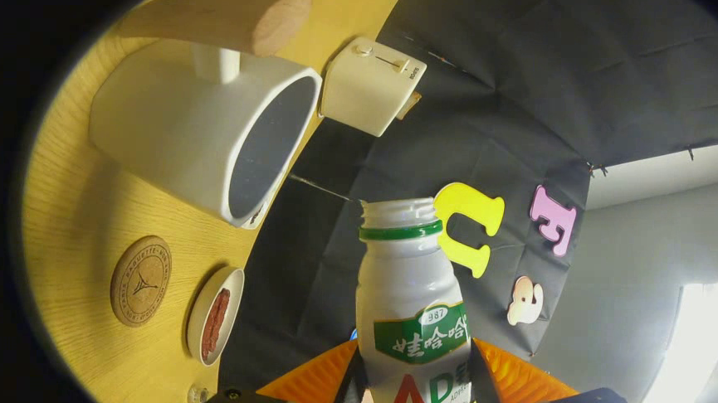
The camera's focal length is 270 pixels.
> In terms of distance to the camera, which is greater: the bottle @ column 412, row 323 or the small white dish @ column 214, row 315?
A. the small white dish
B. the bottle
A.
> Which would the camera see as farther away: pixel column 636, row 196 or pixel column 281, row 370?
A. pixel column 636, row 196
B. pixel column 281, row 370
A.
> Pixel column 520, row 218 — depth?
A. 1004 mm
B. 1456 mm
A.
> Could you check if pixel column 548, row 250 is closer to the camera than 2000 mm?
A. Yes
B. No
A.
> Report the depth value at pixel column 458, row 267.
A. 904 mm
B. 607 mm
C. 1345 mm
A.
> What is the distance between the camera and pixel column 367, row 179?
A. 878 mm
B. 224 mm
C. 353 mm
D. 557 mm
A.
